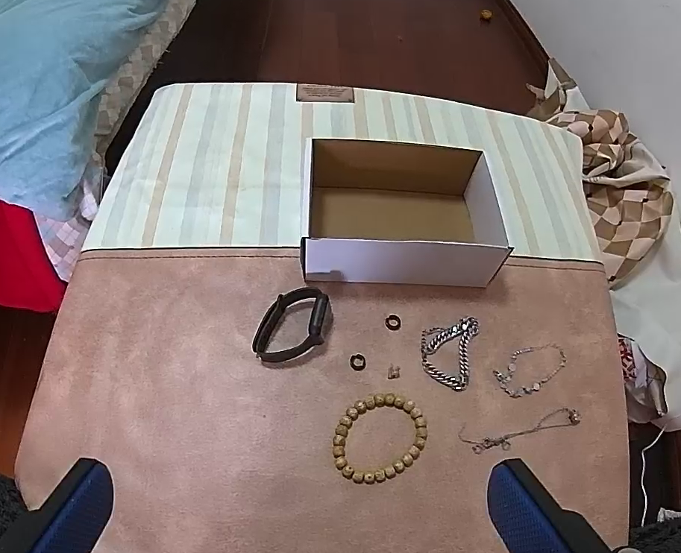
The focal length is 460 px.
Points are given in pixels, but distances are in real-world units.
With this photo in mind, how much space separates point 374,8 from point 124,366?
171.4cm

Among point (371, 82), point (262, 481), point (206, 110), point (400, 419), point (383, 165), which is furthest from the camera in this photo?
point (371, 82)

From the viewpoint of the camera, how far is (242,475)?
1.089ft

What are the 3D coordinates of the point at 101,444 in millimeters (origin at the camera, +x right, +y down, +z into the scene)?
(-202, 140, 331)

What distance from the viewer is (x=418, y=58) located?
1417mm

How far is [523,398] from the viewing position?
38.2 centimetres

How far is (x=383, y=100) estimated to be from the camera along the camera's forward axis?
22.61 inches

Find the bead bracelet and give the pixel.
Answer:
(380, 436)

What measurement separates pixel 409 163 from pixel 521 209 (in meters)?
0.147

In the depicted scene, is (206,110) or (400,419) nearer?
(400,419)

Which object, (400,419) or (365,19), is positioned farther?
(365,19)

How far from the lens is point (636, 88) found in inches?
36.81

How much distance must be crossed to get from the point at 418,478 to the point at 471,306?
17.0cm

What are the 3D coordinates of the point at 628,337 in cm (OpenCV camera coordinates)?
(53.4, 9.6, 71.8)

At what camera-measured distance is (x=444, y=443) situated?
0.358 m

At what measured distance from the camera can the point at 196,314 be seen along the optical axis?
0.401 m

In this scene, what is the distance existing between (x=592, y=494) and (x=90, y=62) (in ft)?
2.401

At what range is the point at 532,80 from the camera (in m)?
1.435

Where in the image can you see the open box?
(403, 263)
